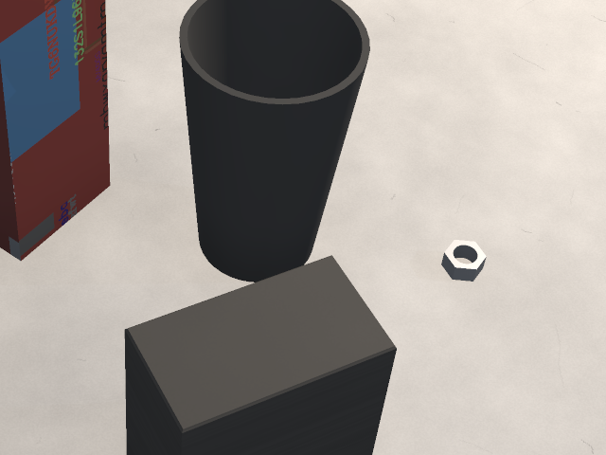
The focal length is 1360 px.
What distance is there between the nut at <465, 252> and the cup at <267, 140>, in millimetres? Approx. 133 millimetres
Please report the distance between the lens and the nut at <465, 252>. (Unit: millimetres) Approx. 600 millimetres
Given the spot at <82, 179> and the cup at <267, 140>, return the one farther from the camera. The spot at <82, 179>
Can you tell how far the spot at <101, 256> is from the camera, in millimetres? Approx. 586 millimetres
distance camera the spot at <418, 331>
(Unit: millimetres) Approx. 574 millimetres
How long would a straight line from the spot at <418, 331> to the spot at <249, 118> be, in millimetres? Approx. 131 millimetres
